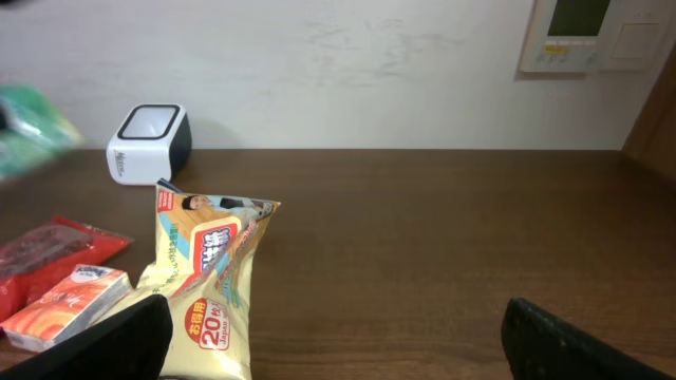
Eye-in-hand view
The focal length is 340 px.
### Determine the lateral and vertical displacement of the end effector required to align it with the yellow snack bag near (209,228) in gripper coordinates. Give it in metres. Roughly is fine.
Left: 0.12 m, then down: 0.10 m.

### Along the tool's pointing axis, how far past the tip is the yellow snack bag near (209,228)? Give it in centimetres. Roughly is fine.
22 cm.

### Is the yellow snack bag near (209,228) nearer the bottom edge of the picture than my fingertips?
No.

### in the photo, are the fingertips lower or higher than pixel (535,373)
Higher.

